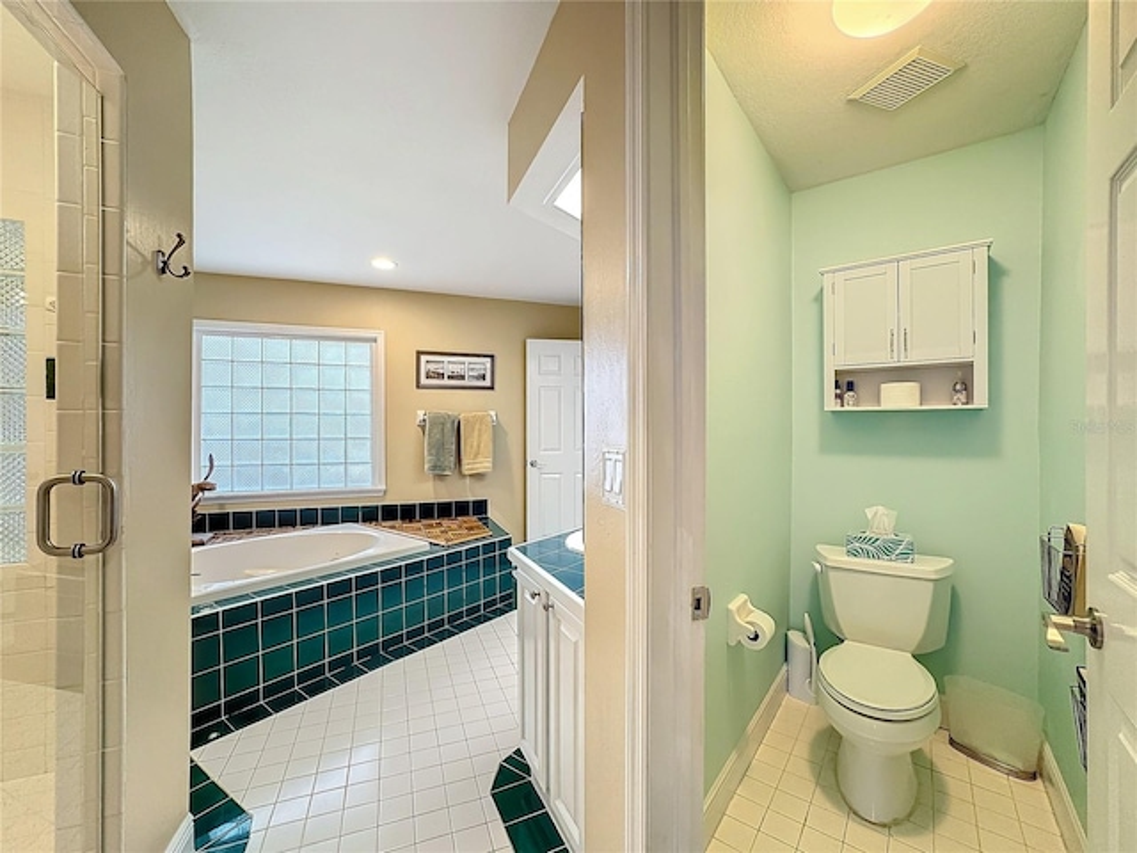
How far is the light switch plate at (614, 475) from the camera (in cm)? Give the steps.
Endpoints: (614, 449), (613, 506)
Physical size ≈ 11.2 cm
Size in the image = √((614 - 613)² + (506 - 449)²) = 57 px
Focal length ≈ 470 px
Depth = focal length · physical size / size in the image = 470 · 11.2 / 57 = 92.4 cm
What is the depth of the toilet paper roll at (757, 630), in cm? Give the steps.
Endpoints: (758, 610), (758, 651)
Physical size ≈ 12.9 cm
Size in the image = 651 - 610 = 41 px
Depth = focal length · physical size / size in the image = 470 · 12.9 / 41 = 147.9 cm
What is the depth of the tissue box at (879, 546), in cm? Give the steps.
Endpoints: (844, 543), (914, 549)
Physical size ≈ 28.4 cm
Size in the image = √((914 - 844)² + (549 - 543)²) = 70 px
Depth = focal length · physical size / size in the image = 470 · 28.4 / 70 = 190.7 cm
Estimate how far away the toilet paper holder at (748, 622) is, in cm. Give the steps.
Endpoints: (746, 594), (746, 648)
Physical size ≈ 17.3 cm
Size in the image = 648 - 594 = 54 px
Depth = focal length · physical size / size in the image = 470 · 17.3 / 54 = 150.6 cm
